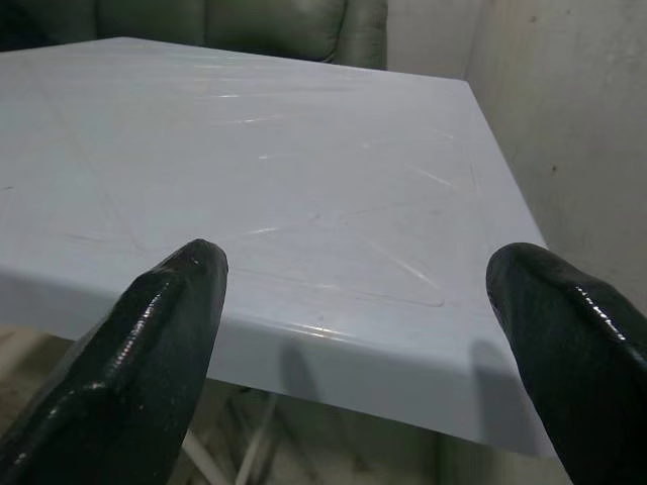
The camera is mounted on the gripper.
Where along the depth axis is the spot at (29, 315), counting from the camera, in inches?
7.6 inches, roughly.
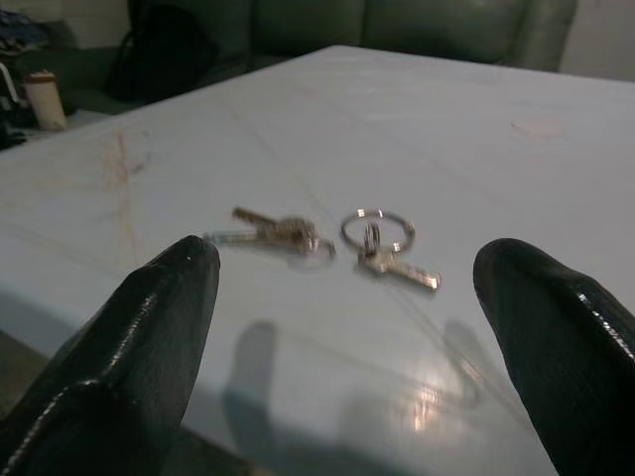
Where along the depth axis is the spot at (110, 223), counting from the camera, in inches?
8.6 inches, roughly.
